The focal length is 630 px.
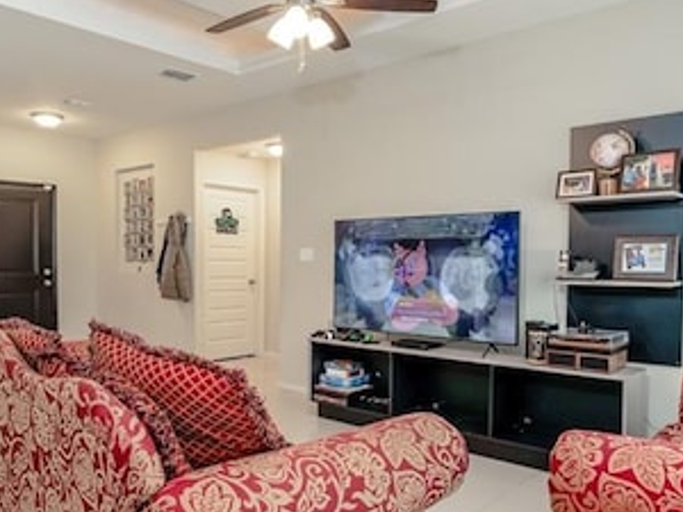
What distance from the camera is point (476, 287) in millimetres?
3938

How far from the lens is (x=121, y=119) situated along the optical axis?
6.39 m

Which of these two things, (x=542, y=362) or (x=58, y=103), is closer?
(x=542, y=362)

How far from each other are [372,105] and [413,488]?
372 centimetres

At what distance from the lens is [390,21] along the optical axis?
158 inches

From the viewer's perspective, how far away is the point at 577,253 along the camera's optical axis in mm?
3681

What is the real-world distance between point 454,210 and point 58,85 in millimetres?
3402

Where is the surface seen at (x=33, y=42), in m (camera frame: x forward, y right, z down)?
(4.19, -2.04, -1.41)

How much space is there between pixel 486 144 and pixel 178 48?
7.49ft

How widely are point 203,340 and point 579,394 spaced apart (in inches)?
156

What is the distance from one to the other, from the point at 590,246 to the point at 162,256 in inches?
171

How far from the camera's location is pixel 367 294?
4.45 meters

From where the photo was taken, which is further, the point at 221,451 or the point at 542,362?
the point at 542,362

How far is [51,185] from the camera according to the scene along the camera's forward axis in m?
6.97

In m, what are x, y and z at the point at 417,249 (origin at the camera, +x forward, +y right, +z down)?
(4.23, 0.52, -0.04)

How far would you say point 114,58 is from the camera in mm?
4538

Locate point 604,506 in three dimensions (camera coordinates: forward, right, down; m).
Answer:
(1.33, 0.57, 0.54)

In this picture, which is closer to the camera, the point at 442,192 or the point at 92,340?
the point at 92,340

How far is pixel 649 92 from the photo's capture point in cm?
351

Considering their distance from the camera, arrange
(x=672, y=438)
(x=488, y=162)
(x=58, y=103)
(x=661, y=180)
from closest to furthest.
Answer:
(x=672, y=438) → (x=661, y=180) → (x=488, y=162) → (x=58, y=103)

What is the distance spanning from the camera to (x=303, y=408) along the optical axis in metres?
4.70

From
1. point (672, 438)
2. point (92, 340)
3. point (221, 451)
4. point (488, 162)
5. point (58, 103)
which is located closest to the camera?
point (221, 451)

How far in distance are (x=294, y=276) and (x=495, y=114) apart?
2197mm
